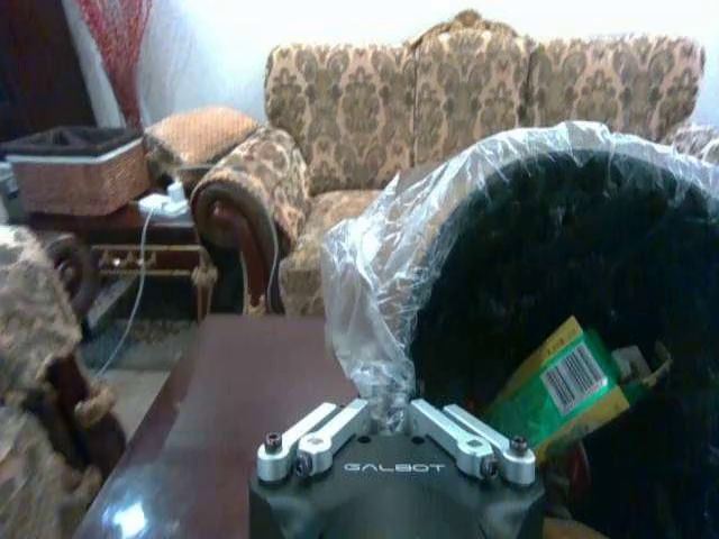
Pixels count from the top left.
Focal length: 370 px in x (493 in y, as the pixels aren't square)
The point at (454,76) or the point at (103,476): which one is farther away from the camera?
The point at (454,76).
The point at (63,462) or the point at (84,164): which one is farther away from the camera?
The point at (84,164).
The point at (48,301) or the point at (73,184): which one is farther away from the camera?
The point at (73,184).
